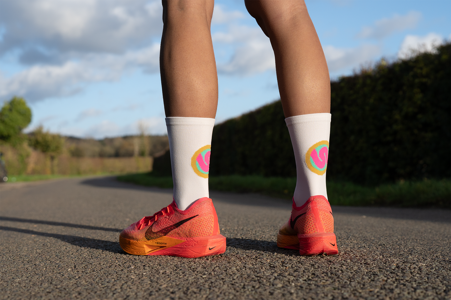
The estimated depth of the running shoe seen at (176, 232) from the camera is 89.5 cm.
The distance of the shoe outsole seen at (176, 246) from the white crew sock seen at (190, 157) is about 17.4 cm.
The distance from the running shoe seen at (176, 232) to the sock cuff seen at (189, 121) is 21.6 cm.
The depth at the white crew sock seen at (190, 157) is 91.0 cm.
In camera coordinates, the point at (174, 54) has a depth of 90.1 cm.
The shoe outsole seen at (176, 246) lies at roughly 89.6 cm from the camera.
